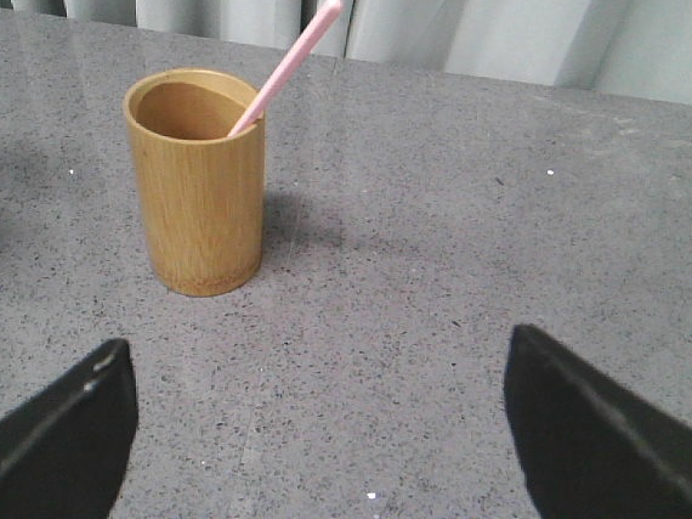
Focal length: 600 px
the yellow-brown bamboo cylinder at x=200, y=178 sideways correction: Left by 0.07 meters.
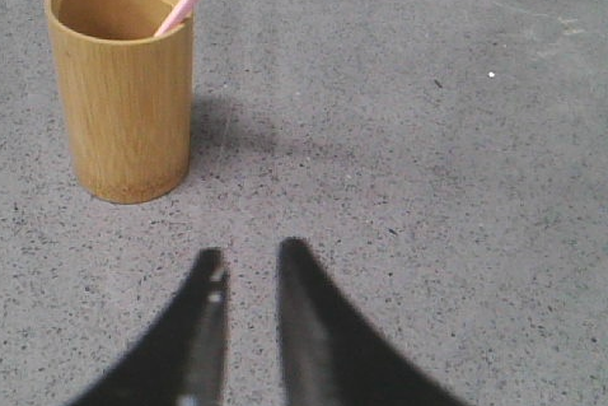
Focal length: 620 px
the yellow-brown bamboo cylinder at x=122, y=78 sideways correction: Left by 0.07 meters.
